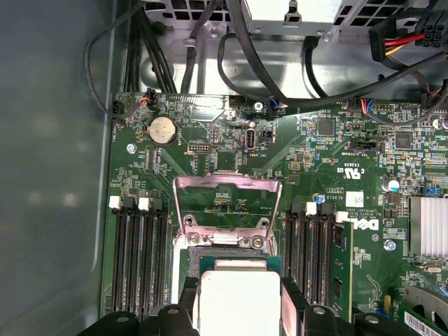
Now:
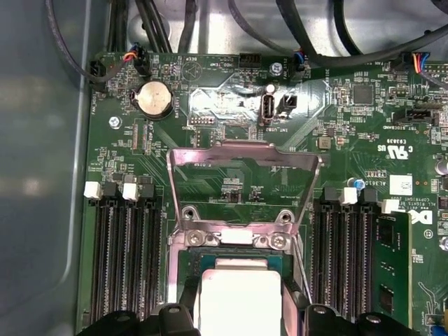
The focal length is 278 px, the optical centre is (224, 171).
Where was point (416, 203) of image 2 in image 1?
[366, 213]
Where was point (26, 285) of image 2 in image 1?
[69, 273]
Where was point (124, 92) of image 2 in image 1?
[138, 124]
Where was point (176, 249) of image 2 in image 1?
[179, 248]
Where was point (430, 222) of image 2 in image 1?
[376, 228]
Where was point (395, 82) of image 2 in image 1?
[352, 118]
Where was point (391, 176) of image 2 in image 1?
[347, 192]
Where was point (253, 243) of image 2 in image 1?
[238, 244]
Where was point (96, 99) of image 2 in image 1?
[116, 129]
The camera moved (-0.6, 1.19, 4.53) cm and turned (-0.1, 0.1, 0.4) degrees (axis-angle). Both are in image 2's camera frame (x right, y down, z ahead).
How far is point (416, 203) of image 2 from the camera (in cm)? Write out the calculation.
Same point in image 1: (366, 213)
Lens distortion: small
With the camera's turn undone = (366, 213) rotated by (0.1, -0.1, -0.4) degrees = (366, 211)
Parallax in x = 366 - 416 = -50 px
Pixels from centre = 366 - 224 = 142 px
Depth = (focal length × move right - pixels from centre × move ahead) / parallax = (278 × (-0.6) - 142 × 4.53) / (-50) = (-166.8 - 643.26) / (-50) = -810.06 / (-50) = 16.2 cm
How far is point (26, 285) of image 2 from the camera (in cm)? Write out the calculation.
Same point in image 1: (69, 273)
Lens distortion: small
With the camera's turn undone = (69, 273) rotated by (0.1, -0.1, -0.4) degrees = (69, 274)
Parallax in x = 69 - 26 = 43 px
Pixels from centre = 69 - 224 = -155 px
Depth = (focal length × move right - pixels from centre × move ahead) / parallax = (278 × (-0.6) - (-155) × 4.53) / 43 = (-166.8 - (-702.15)) / 43 = 535.35 / 43 = 12.5 cm
